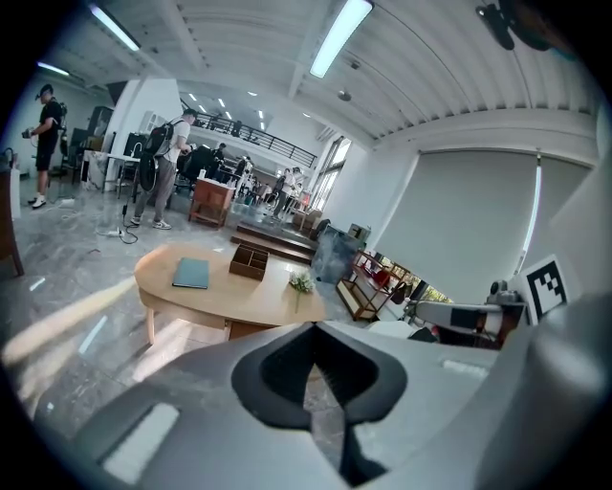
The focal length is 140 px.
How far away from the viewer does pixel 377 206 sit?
2208mm

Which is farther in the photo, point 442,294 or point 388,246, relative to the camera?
point 388,246

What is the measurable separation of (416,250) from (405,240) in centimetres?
21.6

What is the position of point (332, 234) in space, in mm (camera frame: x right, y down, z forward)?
(315, -194, 2140)

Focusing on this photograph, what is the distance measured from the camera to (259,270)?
29.54 inches

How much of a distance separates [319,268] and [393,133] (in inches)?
109.25

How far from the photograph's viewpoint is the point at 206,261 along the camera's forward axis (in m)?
0.678

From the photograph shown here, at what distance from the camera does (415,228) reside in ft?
5.397

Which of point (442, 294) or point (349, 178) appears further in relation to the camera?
point (349, 178)

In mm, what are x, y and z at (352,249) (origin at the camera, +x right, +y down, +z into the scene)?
(596, 21, 2048)

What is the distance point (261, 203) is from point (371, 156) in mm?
3745

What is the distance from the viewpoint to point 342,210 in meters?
3.178

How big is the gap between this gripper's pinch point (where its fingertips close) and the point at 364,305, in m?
1.756

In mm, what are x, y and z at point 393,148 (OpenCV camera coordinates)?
(1489, -1800, 2105)

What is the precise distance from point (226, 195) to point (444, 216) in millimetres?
3116

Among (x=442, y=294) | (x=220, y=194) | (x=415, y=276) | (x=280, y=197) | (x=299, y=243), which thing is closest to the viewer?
(x=442, y=294)

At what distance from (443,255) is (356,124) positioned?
2842mm

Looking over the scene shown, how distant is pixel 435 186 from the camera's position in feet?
4.798

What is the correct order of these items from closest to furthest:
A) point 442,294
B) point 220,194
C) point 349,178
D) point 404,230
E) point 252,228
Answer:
point 442,294 < point 404,230 < point 220,194 < point 252,228 < point 349,178

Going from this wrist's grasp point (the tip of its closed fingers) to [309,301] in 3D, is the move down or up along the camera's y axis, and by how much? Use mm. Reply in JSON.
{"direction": "down", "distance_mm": 251}

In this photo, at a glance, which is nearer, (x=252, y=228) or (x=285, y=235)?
(x=252, y=228)

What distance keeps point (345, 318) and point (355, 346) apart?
5.414ft

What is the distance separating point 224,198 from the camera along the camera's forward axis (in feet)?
6.990

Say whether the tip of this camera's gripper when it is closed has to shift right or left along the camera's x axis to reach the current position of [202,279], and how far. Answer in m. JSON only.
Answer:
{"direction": "left", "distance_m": 0.499}

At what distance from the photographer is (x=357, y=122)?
87.64 inches

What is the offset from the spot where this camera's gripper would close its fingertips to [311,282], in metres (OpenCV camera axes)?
(-0.008, 0.158, 0.747)

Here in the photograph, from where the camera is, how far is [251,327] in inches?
22.16
